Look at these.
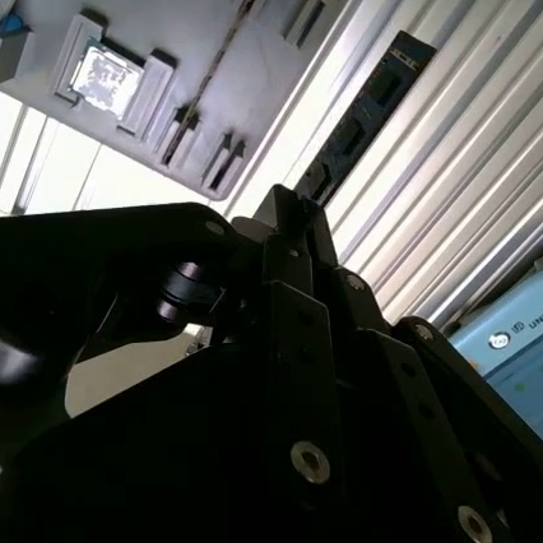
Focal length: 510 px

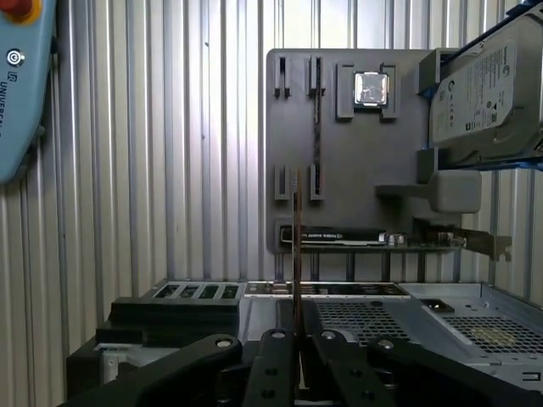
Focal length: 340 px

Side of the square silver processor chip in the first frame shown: left.
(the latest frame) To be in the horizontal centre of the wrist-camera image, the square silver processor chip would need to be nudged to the left.
